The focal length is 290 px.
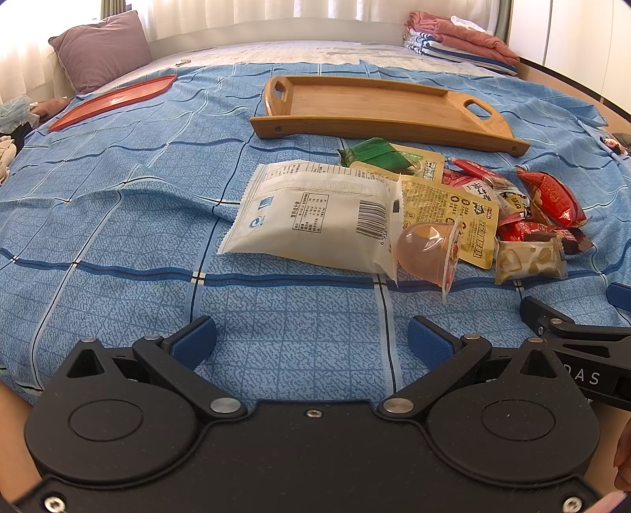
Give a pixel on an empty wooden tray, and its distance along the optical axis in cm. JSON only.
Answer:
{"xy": [378, 104], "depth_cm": 40.5}

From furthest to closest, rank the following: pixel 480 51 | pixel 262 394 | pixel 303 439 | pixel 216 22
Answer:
pixel 216 22 > pixel 480 51 > pixel 262 394 > pixel 303 439

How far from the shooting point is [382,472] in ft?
0.13

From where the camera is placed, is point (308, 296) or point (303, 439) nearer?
point (303, 439)

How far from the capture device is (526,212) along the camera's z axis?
0.672ft

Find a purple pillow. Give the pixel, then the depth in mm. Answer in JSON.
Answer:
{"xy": [100, 49], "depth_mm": 851}

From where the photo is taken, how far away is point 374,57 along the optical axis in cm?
92.1

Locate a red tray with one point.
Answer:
[114,100]

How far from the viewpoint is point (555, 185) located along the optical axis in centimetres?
20.6

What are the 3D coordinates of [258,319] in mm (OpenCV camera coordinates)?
(-29, 37, 148)

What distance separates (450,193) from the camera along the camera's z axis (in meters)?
0.21

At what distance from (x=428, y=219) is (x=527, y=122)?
50.9 cm

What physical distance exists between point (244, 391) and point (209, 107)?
0.41 meters

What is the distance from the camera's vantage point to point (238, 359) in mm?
131

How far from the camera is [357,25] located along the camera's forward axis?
50.54 inches

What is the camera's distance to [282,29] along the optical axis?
1.29m

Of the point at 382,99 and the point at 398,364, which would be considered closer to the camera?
the point at 398,364

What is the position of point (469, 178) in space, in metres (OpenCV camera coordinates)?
(0.136, -0.062, 0.230)

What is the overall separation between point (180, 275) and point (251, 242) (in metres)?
0.05

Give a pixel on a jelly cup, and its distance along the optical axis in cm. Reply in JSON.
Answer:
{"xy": [430, 252], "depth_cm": 15.3}

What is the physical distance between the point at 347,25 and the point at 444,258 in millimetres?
1690

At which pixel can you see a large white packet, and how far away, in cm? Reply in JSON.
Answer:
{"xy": [319, 219], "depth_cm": 17.0}
